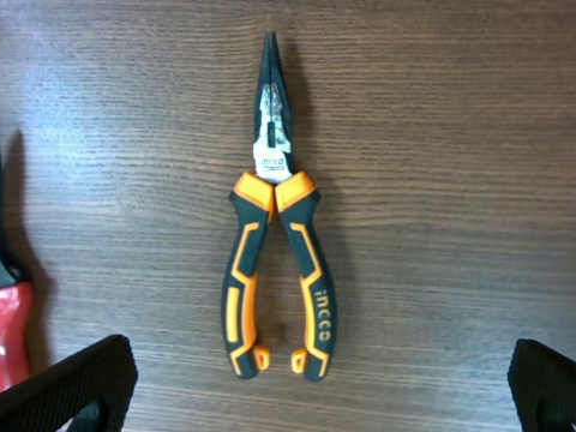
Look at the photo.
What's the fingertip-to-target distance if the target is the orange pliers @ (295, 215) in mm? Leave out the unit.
91
